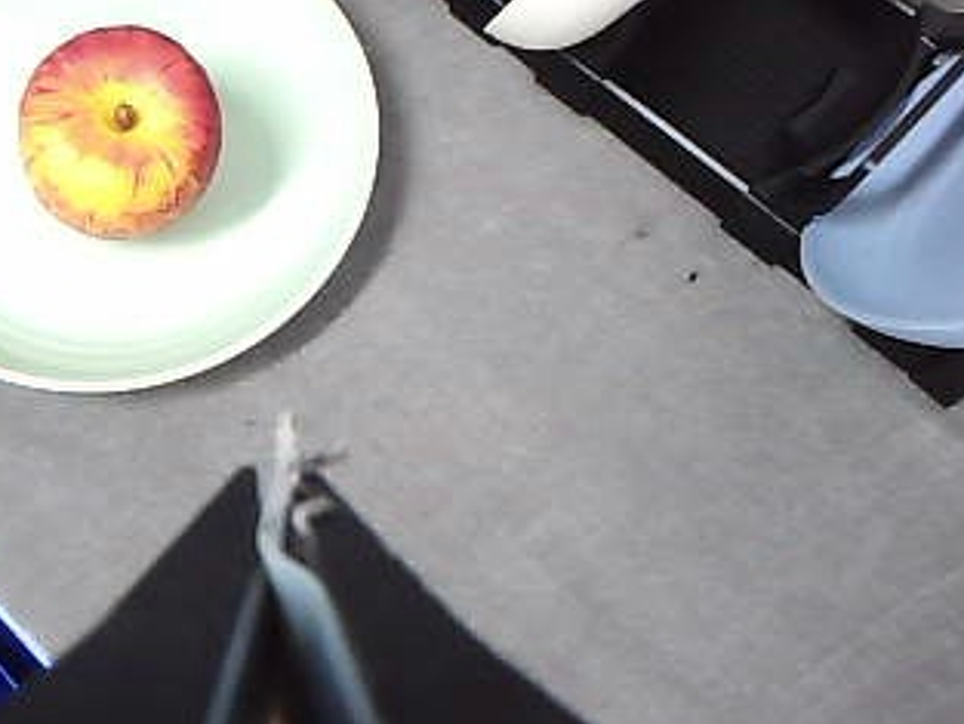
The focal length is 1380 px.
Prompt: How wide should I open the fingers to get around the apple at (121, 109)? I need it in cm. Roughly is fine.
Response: 7

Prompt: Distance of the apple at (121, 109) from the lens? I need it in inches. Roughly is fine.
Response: 18

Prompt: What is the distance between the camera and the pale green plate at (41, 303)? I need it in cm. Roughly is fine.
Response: 50

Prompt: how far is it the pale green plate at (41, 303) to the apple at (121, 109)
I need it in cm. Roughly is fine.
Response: 8

